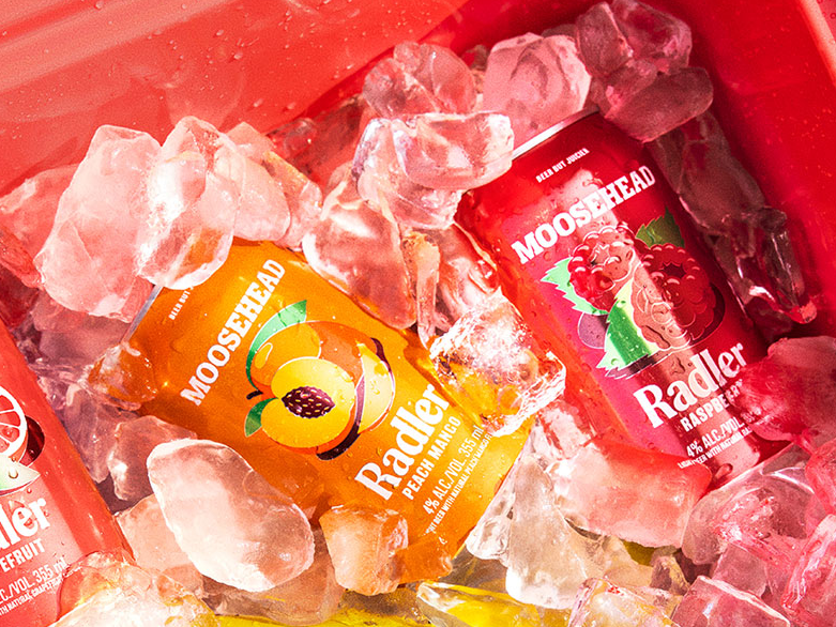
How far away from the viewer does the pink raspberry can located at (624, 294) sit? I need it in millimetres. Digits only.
446

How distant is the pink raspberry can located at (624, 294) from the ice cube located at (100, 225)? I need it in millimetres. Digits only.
151

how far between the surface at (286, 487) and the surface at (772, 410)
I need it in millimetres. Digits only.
144

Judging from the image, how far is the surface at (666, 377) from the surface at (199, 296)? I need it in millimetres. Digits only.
137

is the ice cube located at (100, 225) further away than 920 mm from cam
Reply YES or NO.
NO

